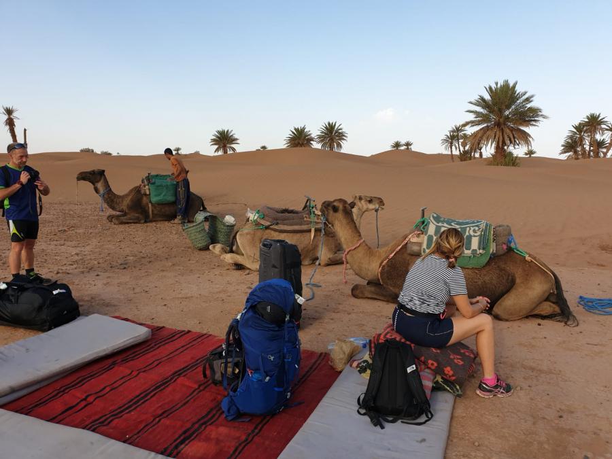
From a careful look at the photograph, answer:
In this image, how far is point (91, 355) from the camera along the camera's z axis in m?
3.99

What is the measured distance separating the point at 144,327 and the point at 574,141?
2517 inches

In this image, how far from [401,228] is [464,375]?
34.6 ft

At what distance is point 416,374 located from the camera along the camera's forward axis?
319cm

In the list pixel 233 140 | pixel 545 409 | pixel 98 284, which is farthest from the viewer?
pixel 233 140

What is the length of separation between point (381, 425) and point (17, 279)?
14.8 ft

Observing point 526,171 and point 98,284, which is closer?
point 98,284

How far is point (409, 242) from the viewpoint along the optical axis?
5695mm

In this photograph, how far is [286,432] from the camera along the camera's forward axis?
10.3 feet

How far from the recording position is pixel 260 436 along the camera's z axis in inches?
121

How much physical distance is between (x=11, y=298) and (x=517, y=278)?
5.69 m

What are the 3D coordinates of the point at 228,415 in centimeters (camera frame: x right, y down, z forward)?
(-56, 134, 323)

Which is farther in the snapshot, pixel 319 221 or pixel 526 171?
pixel 526 171

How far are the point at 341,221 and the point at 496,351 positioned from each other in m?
2.64

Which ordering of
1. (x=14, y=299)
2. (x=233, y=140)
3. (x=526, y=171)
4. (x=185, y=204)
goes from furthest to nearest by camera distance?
(x=233, y=140), (x=526, y=171), (x=185, y=204), (x=14, y=299)

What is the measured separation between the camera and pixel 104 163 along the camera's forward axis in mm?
36625

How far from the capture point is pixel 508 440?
305cm

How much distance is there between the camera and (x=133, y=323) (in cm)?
482

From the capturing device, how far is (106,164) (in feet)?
117

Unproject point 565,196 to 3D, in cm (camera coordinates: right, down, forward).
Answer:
(1054, -133, 1830)

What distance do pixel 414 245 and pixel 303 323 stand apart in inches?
65.8

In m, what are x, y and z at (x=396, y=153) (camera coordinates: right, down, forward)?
(15.09, -12.75, 75.38)

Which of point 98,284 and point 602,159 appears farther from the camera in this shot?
point 602,159
